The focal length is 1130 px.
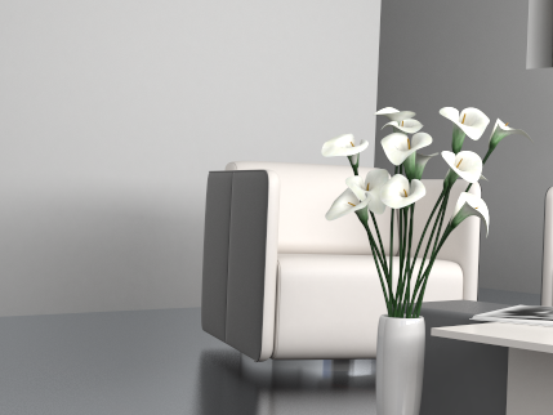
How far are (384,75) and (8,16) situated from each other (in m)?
3.93

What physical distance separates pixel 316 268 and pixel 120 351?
893 millimetres

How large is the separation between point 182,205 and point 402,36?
127 inches

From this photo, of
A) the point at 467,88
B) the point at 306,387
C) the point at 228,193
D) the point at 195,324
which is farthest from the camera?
the point at 467,88

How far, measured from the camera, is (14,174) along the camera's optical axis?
16.7 feet

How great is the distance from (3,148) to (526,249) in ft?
12.2

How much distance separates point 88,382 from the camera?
11.3ft

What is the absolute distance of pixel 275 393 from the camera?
11.0 ft

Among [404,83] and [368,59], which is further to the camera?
[404,83]

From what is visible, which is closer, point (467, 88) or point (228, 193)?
point (228, 193)

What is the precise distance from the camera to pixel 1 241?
506 centimetres

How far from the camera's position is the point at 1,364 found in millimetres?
3754

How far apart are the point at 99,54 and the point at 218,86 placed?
69 centimetres

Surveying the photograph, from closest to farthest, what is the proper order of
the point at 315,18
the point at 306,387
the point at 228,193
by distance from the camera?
the point at 306,387, the point at 228,193, the point at 315,18

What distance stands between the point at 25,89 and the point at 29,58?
138 millimetres

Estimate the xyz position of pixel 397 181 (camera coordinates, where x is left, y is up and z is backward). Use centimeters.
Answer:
(-25, 6, -236)

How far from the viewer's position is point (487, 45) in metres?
7.68

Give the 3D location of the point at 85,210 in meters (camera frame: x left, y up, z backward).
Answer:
(0.87, -0.01, -5.32)

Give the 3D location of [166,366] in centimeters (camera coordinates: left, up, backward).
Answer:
(36, -52, -380)

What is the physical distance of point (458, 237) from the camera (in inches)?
151

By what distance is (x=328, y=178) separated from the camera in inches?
170

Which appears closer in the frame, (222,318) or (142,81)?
(222,318)

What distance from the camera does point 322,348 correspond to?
12.0 ft
